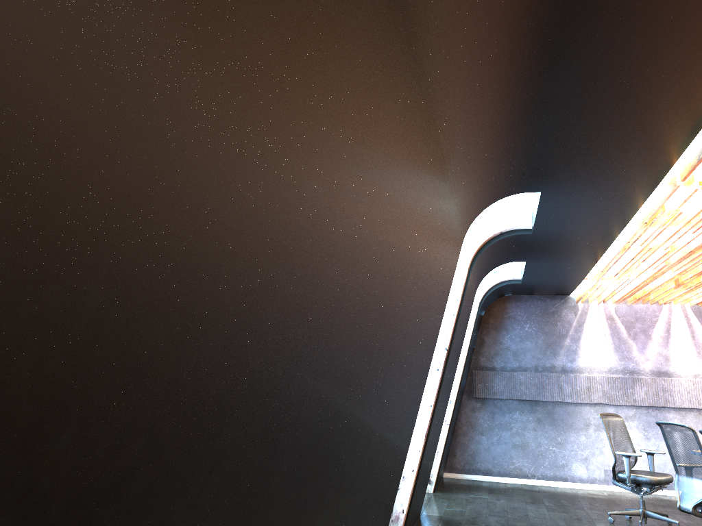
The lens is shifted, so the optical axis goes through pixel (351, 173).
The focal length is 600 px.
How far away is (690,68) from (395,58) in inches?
75.6

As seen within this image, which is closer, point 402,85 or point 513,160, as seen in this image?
point 402,85

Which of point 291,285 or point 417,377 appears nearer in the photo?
point 291,285

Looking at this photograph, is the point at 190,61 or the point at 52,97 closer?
the point at 52,97

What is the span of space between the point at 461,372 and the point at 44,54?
920 centimetres

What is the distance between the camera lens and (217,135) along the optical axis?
104cm

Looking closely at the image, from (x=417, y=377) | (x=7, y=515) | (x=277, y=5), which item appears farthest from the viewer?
(x=417, y=377)

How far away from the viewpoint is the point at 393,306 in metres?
2.82

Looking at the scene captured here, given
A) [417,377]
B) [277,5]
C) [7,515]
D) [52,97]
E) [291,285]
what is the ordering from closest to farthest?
[52,97] → [7,515] → [277,5] → [291,285] → [417,377]

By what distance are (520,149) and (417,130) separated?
1.86 metres

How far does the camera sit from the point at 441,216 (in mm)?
3598

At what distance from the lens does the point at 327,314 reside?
6.12 feet

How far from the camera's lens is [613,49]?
2906 mm

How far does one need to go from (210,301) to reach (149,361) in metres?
0.18

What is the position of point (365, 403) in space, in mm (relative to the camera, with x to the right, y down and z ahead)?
(66, 1036, 2704)

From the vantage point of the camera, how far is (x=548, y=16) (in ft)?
8.76

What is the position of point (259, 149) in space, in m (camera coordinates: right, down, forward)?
(-0.18, -0.05, 1.20)

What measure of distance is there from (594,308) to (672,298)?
1398mm

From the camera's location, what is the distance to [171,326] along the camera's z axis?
103 cm

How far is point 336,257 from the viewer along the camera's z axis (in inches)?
72.1

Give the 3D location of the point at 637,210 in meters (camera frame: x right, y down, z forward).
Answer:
(2.57, 0.34, 5.39)

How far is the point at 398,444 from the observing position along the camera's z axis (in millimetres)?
4005

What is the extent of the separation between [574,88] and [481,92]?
22.3 inches
